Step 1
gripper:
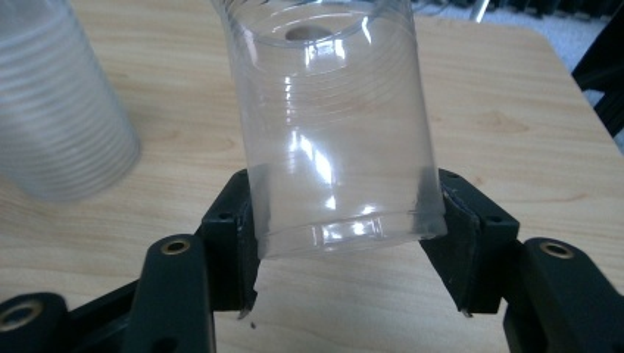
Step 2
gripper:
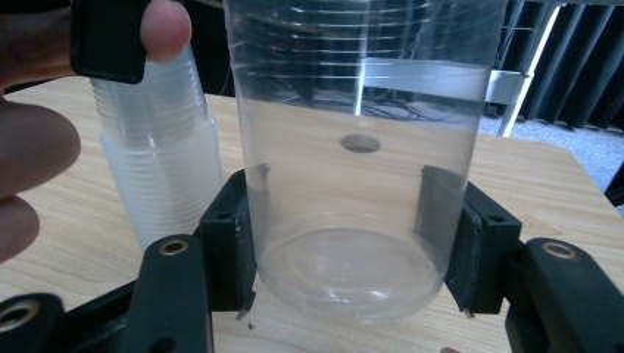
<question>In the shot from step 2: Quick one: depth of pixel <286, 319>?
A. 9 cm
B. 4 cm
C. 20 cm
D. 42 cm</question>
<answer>C.</answer>
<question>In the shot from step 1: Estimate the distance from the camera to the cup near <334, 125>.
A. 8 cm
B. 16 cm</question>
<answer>A.</answer>
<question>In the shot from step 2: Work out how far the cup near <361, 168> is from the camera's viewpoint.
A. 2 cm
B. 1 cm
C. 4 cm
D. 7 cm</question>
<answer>D.</answer>
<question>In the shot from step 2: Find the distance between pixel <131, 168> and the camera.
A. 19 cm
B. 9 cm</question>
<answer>A.</answer>
